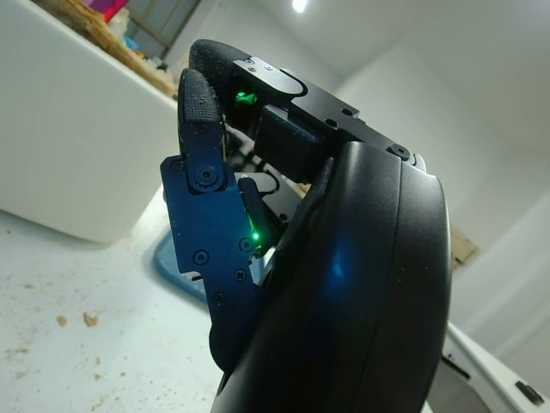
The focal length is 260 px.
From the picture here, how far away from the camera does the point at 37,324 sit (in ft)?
0.505

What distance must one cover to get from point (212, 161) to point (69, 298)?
0.174 meters

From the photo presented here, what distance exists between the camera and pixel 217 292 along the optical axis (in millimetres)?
78

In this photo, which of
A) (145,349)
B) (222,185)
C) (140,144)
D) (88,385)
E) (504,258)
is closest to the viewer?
(222,185)

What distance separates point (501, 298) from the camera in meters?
3.089

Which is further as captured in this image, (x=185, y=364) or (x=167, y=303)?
(x=167, y=303)

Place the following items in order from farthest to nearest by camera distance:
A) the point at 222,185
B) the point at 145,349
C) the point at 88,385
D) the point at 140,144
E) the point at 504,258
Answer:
the point at 504,258 → the point at 140,144 → the point at 145,349 → the point at 88,385 → the point at 222,185

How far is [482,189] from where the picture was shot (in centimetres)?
349.8

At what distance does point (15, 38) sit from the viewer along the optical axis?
0.509 feet

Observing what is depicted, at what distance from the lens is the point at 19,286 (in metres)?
0.163

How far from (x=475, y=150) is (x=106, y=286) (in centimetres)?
444.3

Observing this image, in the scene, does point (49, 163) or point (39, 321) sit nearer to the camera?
point (39, 321)

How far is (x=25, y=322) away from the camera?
151 mm

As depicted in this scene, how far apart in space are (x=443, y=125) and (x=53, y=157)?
421.2 centimetres

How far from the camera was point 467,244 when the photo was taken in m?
3.197

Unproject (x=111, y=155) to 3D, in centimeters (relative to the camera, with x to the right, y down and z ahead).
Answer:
(-12.7, -3.8, 21.2)

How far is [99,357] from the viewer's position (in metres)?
0.163

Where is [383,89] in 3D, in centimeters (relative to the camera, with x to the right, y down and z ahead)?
(157.4, -148.9, 341.8)

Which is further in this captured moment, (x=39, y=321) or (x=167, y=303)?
(x=167, y=303)

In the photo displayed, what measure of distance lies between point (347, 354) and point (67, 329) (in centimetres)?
18.7

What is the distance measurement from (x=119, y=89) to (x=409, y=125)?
13.038 ft

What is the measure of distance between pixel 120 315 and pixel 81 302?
28 millimetres

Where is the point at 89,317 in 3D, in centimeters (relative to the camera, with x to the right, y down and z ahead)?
(-12.2, 8.0, 17.8)
